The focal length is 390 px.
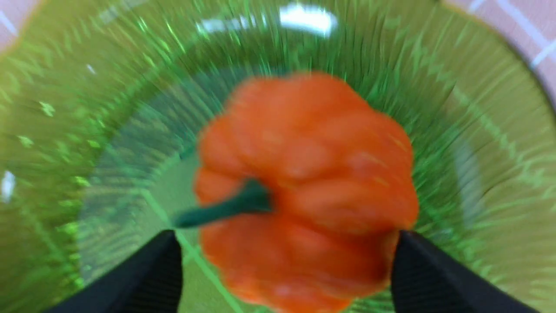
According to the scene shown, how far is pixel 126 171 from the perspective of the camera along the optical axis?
0.189 meters

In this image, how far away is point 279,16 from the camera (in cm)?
18.8

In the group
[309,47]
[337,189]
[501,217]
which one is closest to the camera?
[337,189]

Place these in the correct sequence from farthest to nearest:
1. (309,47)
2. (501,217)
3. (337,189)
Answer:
1. (309,47)
2. (501,217)
3. (337,189)

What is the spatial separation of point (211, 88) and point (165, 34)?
0.033 metres

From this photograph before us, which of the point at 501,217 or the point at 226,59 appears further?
the point at 226,59

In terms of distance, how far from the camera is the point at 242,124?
0.132 m

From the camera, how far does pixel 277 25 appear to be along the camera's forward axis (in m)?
0.190

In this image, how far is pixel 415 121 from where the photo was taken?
0.622 feet

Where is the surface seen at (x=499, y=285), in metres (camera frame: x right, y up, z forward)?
(0.093, -0.053, 0.166)

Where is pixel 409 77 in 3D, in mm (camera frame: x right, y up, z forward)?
(61, 40, 186)

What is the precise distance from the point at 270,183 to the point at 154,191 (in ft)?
0.285

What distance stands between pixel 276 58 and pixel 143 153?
0.080 metres

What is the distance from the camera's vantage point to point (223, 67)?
0.196 m

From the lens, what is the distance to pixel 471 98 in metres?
0.175

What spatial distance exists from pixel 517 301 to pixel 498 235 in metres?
0.103

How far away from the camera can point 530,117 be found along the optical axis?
163 mm

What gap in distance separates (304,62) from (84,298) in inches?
5.87

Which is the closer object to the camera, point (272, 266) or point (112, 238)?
point (272, 266)

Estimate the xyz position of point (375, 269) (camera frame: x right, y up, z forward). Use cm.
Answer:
(2.9, -3.3, 11.9)

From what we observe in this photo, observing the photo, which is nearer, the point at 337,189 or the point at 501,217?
the point at 337,189

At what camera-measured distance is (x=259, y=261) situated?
0.397 ft

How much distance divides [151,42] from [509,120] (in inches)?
6.49
